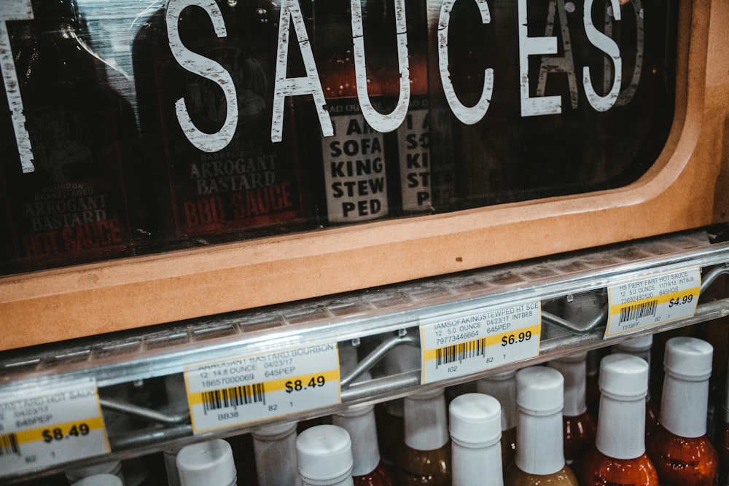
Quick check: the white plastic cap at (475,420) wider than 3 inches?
no

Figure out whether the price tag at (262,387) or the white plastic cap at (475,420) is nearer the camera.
the price tag

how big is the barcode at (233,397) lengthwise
1.0 inches

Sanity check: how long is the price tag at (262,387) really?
2.5 inches

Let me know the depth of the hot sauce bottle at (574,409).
18.2 inches

